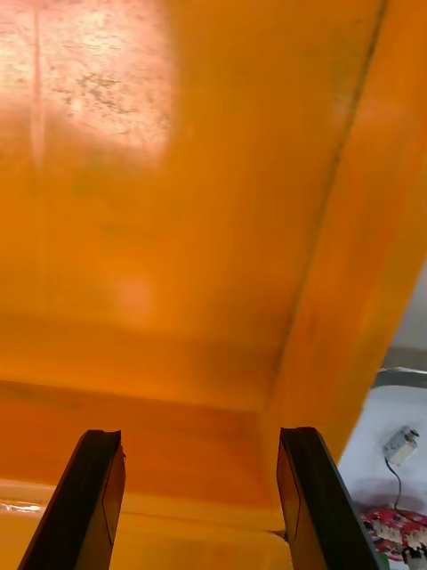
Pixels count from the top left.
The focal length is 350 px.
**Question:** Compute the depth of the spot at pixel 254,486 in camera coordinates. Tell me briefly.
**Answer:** Its depth is about 7.8 in.

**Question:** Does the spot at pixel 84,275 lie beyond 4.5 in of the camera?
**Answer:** Yes

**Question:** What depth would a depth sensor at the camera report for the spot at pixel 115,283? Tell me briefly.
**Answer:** It's 8.1 in away.

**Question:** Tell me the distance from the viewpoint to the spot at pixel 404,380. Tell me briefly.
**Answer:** Close to 7.7 in.

